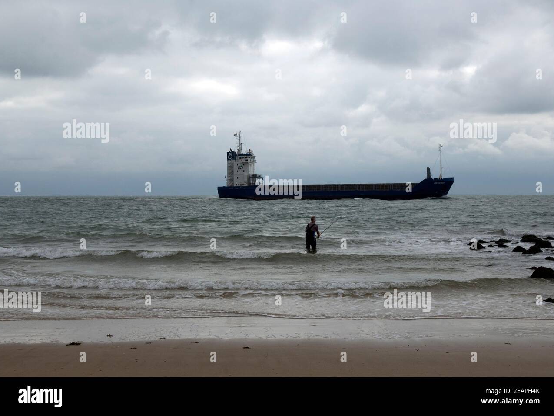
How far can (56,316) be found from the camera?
7712 millimetres

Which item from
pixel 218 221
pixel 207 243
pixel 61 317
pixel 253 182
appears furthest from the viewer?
pixel 253 182

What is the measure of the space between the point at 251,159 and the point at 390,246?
54.2 meters

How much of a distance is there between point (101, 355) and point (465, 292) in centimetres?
833

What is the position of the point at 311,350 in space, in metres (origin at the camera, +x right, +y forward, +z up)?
(0.47, 5.53, -1.96)

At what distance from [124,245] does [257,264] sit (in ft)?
28.9

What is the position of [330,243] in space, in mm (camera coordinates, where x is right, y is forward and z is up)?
(2694, 20190, -1751)

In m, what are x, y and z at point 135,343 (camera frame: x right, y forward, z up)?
(-2.05, 5.87, -1.97)

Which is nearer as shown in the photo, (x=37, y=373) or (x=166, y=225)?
(x=37, y=373)

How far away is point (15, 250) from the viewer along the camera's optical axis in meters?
17.4

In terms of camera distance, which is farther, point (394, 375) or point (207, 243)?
point (207, 243)

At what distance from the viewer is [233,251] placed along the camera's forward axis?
17.2 metres

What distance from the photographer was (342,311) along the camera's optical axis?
814 centimetres

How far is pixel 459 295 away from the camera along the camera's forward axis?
31.6 ft

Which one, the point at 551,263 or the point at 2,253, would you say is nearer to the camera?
the point at 551,263

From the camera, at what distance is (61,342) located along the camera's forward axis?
600 cm

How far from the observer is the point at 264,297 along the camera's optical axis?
31.2 ft

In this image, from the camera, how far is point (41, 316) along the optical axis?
770cm

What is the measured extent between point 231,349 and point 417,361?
2.47m

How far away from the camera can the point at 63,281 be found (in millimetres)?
11279

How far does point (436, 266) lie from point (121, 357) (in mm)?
11457

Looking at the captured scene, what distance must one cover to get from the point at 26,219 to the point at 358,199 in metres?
48.3

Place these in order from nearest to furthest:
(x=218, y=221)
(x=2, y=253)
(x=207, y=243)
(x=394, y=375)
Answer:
(x=394, y=375), (x=2, y=253), (x=207, y=243), (x=218, y=221)
